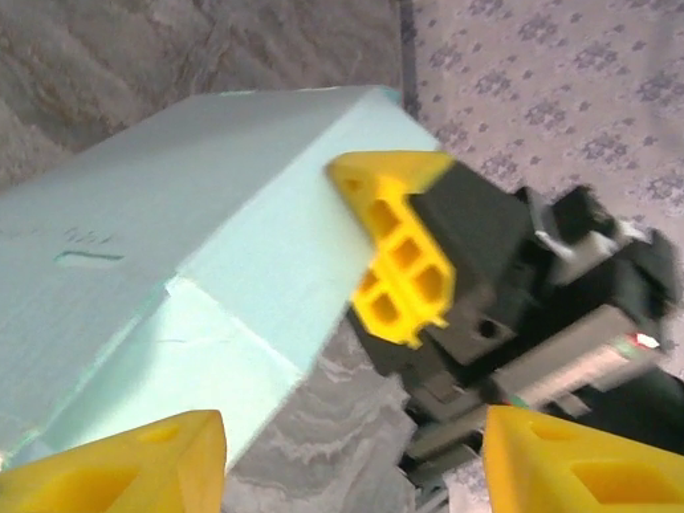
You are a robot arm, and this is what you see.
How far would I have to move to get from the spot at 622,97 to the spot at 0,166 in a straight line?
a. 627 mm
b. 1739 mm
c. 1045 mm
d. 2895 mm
a. 627 mm
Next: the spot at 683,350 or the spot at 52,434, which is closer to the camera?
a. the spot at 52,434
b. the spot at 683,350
a. the spot at 52,434
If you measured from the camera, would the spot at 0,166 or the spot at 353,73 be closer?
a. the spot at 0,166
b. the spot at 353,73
a. the spot at 0,166
